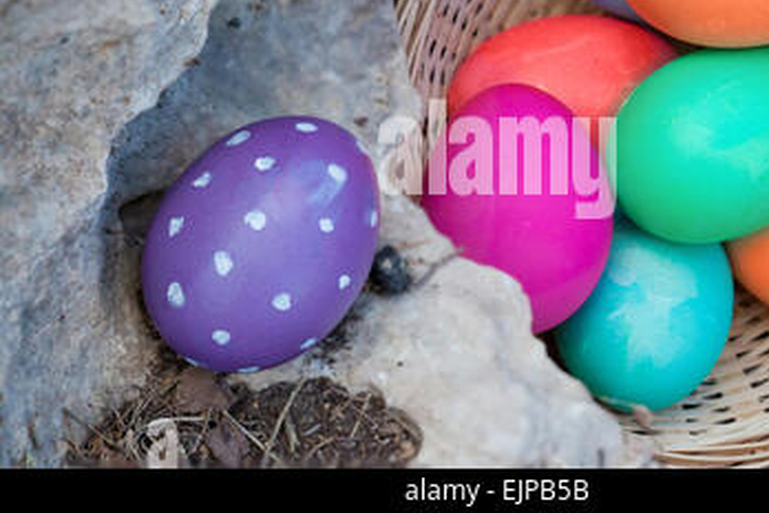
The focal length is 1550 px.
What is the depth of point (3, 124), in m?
0.281
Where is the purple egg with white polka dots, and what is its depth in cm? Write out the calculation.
Location: (261, 244)
Edges: (180, 354), (345, 131)
Apparent span = sqrt((345 - 180)^2 + (354 - 131)^2) = 277 px
Actual span ≈ 5.3 cm
Distance = focal length * actual span / apparent span = 1550 * 5.3 / 277 = 29.7 cm
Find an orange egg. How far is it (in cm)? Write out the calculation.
Location: (566, 63)
Edges: (456, 74), (675, 56)
Apparent span = sqrt((675 - 456)^2 + (74 - 56)^2) = 220 px
Actual span ≈ 5.2 cm
Distance = focal length * actual span / apparent span = 1550 * 5.2 / 220 = 36.6 cm
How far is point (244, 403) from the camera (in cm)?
30.8
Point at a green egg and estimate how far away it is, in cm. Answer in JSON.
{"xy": [723, 142], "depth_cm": 33.7}
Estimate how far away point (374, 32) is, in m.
0.342
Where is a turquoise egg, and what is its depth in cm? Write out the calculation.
Location: (650, 321)
Edges: (599, 399), (701, 246)
Apparent span = sqrt((701 - 599)^2 + (399 - 246)^2) = 184 px
Actual span ≈ 4.1 cm
Distance = focal length * actual span / apparent span = 1550 * 4.1 / 184 = 34.5 cm
